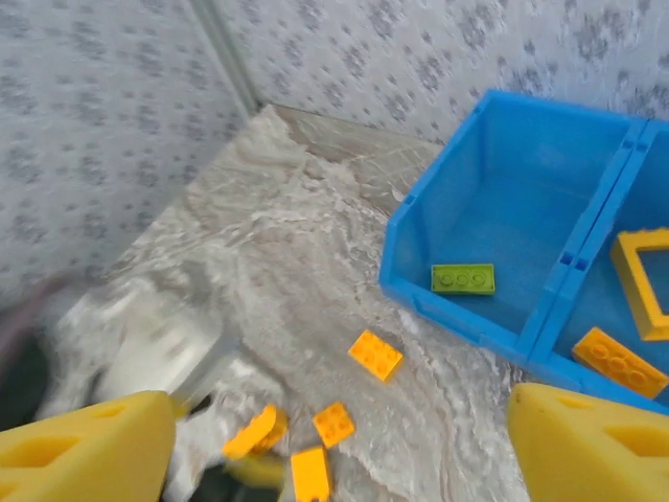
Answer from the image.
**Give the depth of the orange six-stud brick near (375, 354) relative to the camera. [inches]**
That's 16.1 in.

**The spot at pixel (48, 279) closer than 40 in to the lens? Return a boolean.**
True

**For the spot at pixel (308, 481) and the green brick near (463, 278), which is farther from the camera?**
The green brick near (463, 278), by depth.

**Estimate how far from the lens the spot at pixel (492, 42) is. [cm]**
43.1 cm or so.

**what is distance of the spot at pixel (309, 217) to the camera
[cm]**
That's 56.1 cm.

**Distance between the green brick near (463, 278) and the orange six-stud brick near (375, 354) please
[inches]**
About 4.9 in.

